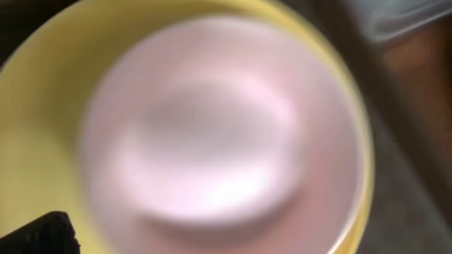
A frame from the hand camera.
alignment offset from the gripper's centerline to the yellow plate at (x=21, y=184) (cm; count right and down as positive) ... (-11, 6)
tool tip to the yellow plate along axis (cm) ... 9
